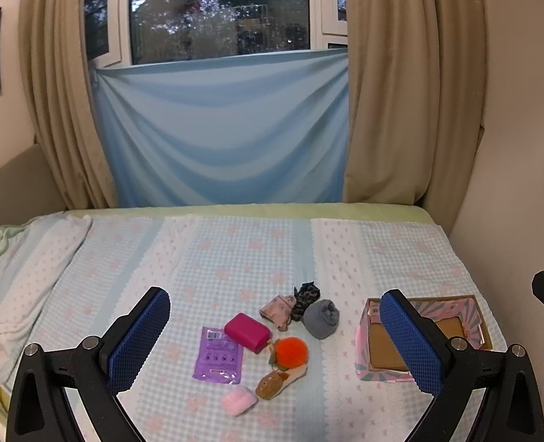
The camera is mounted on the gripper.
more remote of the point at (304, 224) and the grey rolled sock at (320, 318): The point at (304, 224).
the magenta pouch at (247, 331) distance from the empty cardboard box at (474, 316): 0.589 metres.
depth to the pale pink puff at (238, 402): 0.426 metres.
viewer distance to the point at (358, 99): 0.795 metres.
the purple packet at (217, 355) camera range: 0.542 metres.
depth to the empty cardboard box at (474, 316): 0.450 metres.
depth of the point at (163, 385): 0.464 metres.
